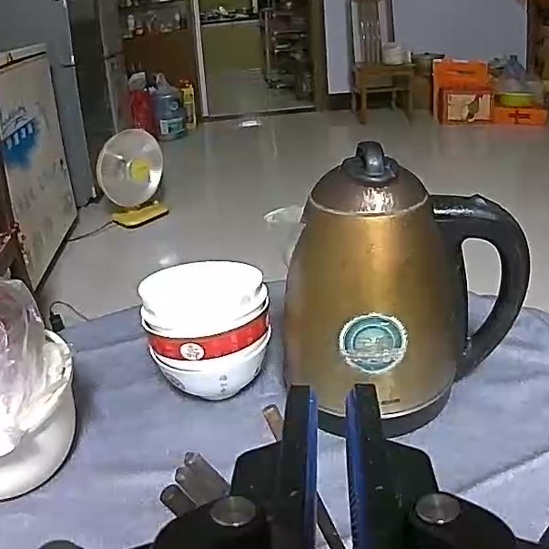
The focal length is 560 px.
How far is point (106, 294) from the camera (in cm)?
194.8
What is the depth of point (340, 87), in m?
4.532
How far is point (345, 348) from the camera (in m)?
0.427
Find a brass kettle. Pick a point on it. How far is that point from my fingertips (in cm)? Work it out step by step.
Where the fingertips would meet: at (319, 404), depth ~ 13.1 cm
Brass kettle: at (375, 276), depth ~ 41.4 cm
Forward = object depth - fingertip depth = 41.4 - 13.1 = 28.3 cm
Right of the fingertips ~ 4.1 cm
Down from the fingertips ~ -2.2 cm
Straight-line distance = sqrt(forward**2 + right**2 + down**2) = sqrt(28.3**2 + 4.1**2 + (-2.2)**2) = 28.7 cm
